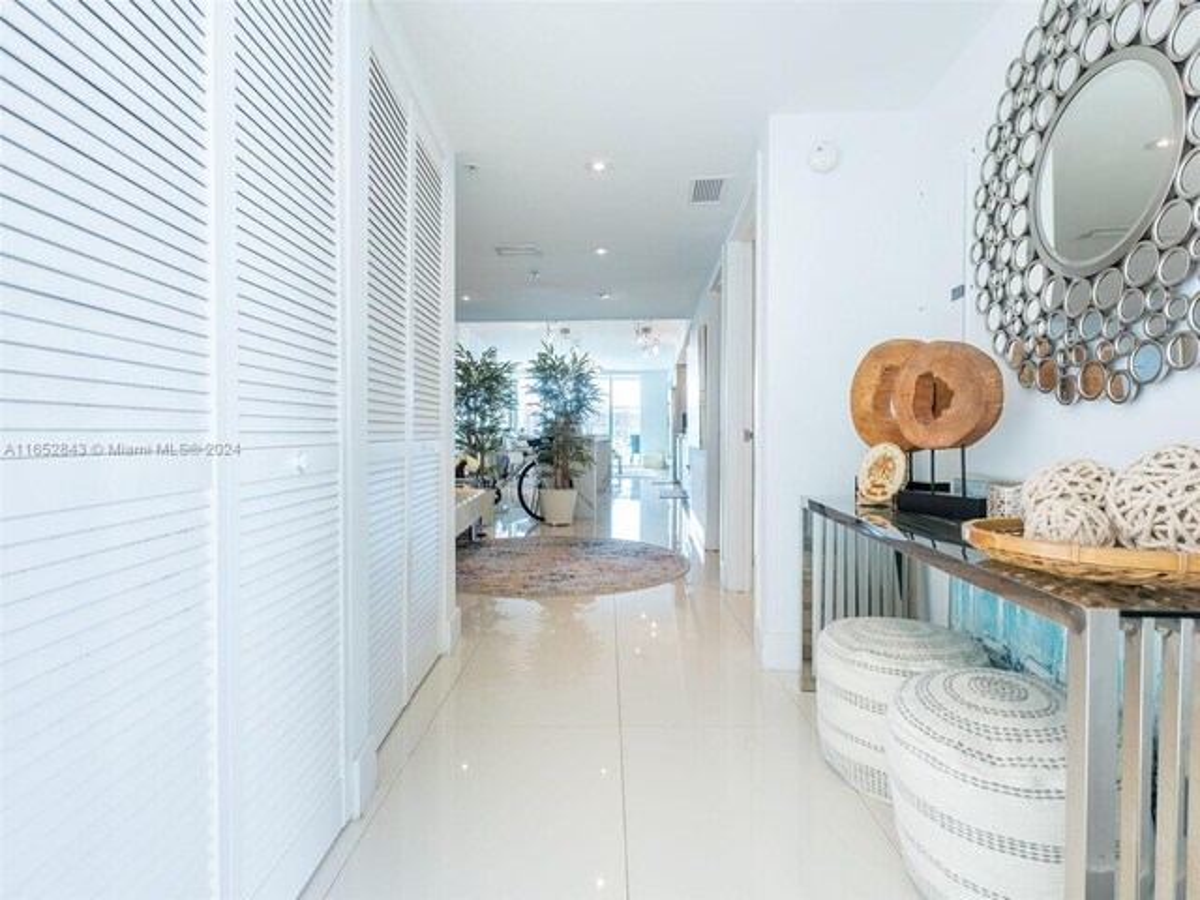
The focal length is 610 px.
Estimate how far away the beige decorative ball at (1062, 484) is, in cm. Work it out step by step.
Endpoints: (1021, 490), (1112, 479)
Actual size ≈ 16.5 cm
Size in the image = √((1112 - 1021)² + (490 - 479)²) = 92 px
Distance = focal length × actual size / size in the image = 610 × 16.5 / 92 = 109.4 cm
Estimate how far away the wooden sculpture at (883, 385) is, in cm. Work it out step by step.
Endpoints: (888, 339), (880, 444)
Actual size ≈ 36.6 cm
Size in the image = √((888 - 880)² + (444 - 339)²) = 105 px
Distance = focal length × actual size / size in the image = 610 × 36.6 / 105 = 212.6 cm
